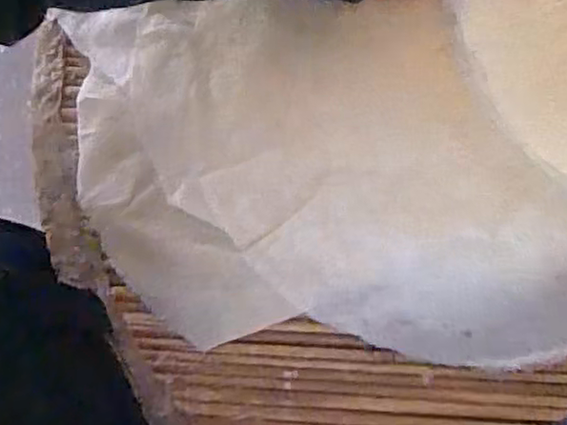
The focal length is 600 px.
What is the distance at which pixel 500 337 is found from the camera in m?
0.388

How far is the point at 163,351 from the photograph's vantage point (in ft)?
1.361

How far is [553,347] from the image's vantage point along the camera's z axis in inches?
15.13

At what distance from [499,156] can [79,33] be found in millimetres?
305

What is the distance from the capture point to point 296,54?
40.7cm

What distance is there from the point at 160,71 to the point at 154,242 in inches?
4.54

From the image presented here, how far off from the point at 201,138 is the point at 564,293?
0.848 feet

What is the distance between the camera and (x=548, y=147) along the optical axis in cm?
38.8

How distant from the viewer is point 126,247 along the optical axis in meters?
0.418

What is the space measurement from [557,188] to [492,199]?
0.145 feet

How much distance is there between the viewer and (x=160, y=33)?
0.417 m

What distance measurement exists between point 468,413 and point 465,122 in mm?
184

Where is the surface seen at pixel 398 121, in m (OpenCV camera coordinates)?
(0.079, -0.063, 0.402)

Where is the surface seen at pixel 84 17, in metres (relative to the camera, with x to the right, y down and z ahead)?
(-0.141, -0.140, 0.426)

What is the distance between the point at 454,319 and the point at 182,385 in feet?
0.578

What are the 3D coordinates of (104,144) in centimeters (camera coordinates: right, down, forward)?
(-11.9, -4.8, 41.6)

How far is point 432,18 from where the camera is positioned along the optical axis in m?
0.394

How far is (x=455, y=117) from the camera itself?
0.398 m
